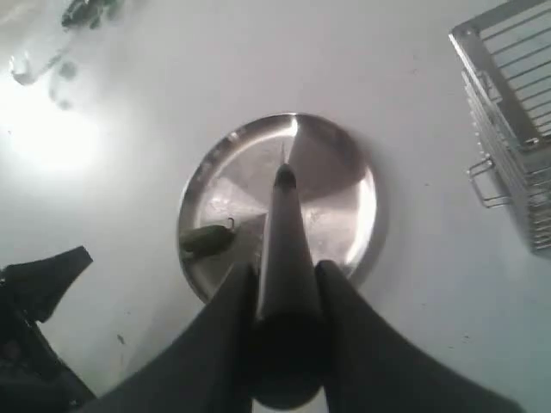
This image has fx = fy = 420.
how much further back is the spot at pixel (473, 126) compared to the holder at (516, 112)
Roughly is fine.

Around 25 centimetres

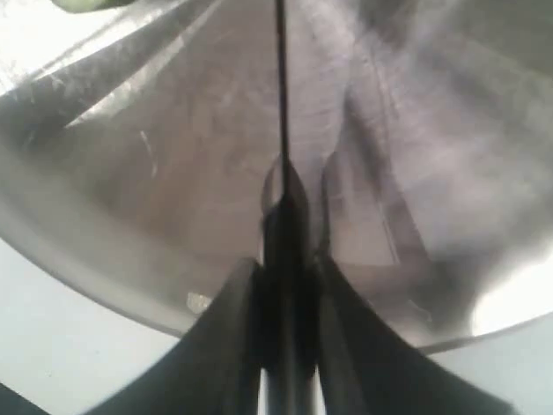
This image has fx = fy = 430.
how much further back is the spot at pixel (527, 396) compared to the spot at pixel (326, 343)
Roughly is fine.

Around 8 centimetres

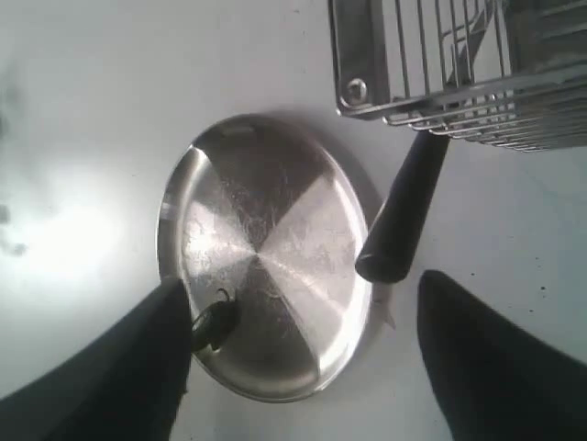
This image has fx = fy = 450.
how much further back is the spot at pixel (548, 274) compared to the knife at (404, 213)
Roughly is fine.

Around 12 centimetres

